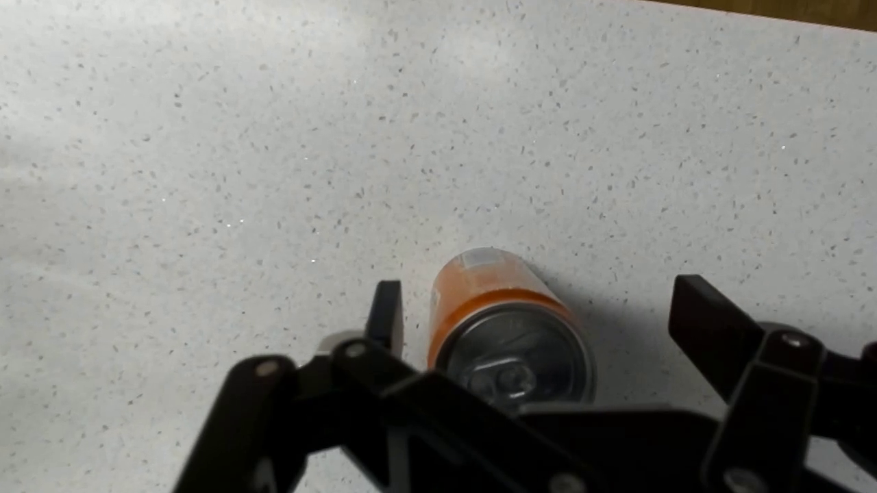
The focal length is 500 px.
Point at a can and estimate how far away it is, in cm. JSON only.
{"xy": [507, 343], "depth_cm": 16.2}
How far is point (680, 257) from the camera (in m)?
0.265
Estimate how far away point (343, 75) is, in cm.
24.9
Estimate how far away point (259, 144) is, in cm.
25.3
